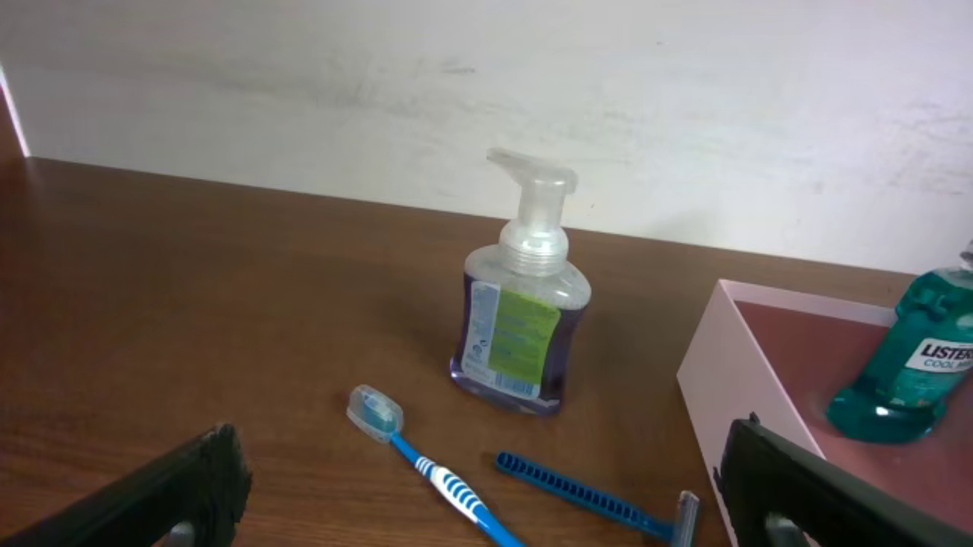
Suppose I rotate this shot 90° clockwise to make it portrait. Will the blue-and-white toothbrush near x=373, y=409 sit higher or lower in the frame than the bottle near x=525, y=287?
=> higher
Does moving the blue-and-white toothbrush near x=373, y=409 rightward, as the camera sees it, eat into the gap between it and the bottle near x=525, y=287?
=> yes
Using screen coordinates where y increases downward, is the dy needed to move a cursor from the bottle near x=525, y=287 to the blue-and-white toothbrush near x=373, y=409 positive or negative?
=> positive
